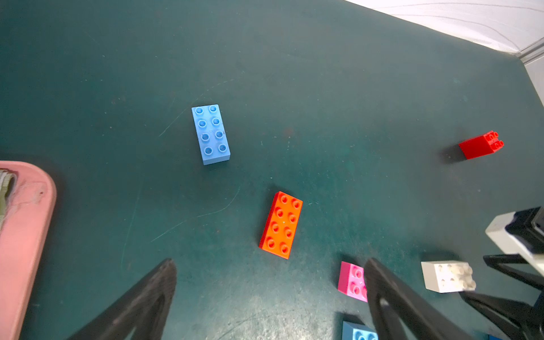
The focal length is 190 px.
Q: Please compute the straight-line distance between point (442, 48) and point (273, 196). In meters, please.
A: Roughly 0.52 m.
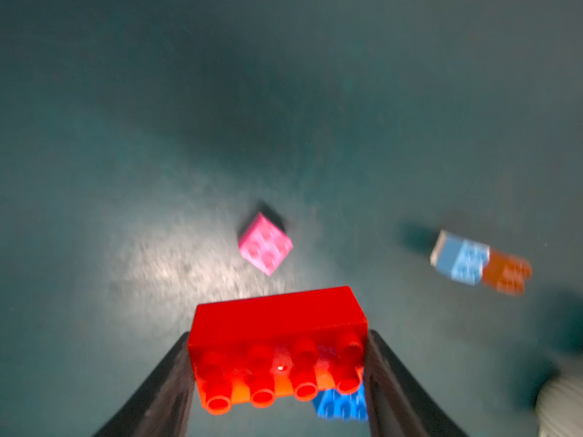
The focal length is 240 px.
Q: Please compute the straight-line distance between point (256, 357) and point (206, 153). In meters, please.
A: Roughly 0.14 m.
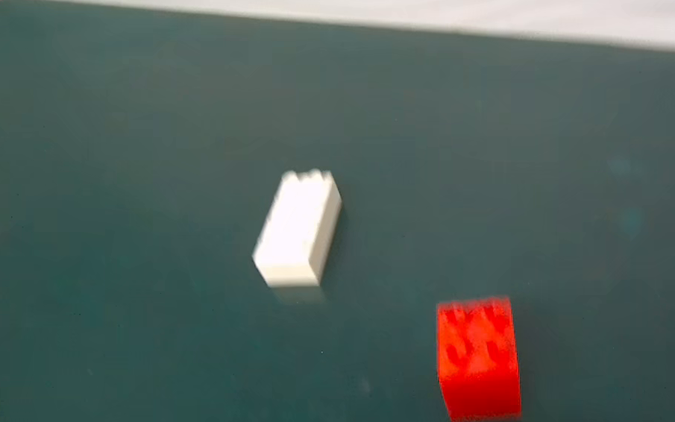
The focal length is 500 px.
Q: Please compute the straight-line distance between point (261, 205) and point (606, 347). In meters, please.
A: Roughly 0.24 m.
